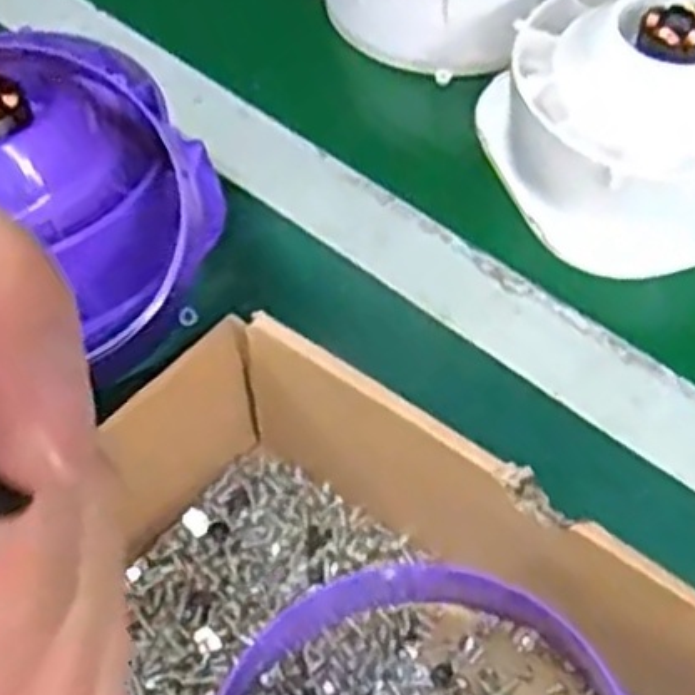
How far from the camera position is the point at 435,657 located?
1.129 feet

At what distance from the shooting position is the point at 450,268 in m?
0.443

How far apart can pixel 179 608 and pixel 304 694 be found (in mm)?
51

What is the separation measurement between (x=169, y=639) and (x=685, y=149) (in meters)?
0.276

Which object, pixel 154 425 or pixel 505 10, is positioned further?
pixel 505 10

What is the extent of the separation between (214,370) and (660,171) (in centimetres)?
21.0

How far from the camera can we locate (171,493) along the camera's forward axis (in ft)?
1.199

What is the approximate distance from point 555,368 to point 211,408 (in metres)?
0.134

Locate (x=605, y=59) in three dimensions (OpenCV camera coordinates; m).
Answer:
(0.106, -0.118, 0.446)

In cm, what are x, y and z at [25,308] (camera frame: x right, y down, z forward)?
(-3.0, -0.4, 10.3)

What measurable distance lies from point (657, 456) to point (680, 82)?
155 millimetres

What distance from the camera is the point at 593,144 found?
44.6 cm

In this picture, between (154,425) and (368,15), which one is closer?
(154,425)

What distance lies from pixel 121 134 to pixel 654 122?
0.699 ft

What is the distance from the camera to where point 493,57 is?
515 millimetres

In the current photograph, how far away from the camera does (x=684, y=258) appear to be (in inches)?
17.97

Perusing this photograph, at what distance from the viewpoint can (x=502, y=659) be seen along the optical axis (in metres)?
0.344

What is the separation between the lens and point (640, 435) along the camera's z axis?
1.297 feet

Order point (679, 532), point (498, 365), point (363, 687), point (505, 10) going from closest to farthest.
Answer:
point (363, 687), point (679, 532), point (498, 365), point (505, 10)

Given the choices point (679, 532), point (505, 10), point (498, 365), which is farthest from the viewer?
point (505, 10)

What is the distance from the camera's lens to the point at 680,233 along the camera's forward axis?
0.452 metres

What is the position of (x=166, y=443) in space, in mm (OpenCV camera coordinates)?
(-58, 31, 354)

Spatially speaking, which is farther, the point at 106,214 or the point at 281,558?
the point at 106,214
